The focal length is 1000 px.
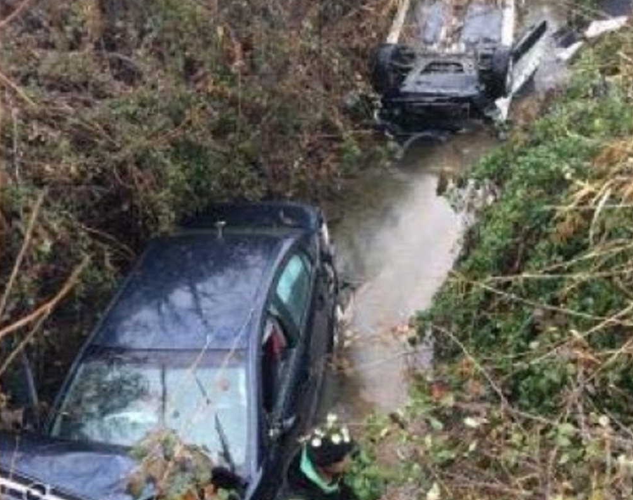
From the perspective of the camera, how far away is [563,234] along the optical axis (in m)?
5.76

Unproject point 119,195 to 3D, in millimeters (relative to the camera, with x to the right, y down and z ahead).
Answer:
(-1385, -379, 7043)

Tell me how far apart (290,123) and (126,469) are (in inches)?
176

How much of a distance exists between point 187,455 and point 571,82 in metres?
5.56

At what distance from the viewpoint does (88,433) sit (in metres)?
5.22

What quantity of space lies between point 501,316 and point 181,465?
104 inches

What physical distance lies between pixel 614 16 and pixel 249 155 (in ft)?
18.0

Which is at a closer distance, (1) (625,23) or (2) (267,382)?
(2) (267,382)

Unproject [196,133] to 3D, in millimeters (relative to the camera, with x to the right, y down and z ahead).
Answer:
(-878, -848, 7295)

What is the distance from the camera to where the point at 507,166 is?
7.14 m

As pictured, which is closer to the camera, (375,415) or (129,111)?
(375,415)

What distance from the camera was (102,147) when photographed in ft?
22.2

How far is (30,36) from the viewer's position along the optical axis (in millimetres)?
7547

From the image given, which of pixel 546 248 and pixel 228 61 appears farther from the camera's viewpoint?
pixel 228 61

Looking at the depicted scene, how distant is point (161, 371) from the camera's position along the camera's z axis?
17.6ft

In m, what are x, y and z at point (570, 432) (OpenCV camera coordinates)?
(0.99, 0.71, 3.89)

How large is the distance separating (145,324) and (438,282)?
10.4ft

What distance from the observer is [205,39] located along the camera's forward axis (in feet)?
25.8

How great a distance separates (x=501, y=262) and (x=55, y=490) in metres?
3.20

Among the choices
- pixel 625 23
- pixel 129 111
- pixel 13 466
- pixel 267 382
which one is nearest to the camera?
pixel 13 466

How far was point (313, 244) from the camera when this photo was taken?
6701 mm

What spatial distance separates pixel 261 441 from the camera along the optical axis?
506cm

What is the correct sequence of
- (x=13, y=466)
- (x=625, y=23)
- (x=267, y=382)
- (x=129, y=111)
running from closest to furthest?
(x=13, y=466)
(x=267, y=382)
(x=129, y=111)
(x=625, y=23)
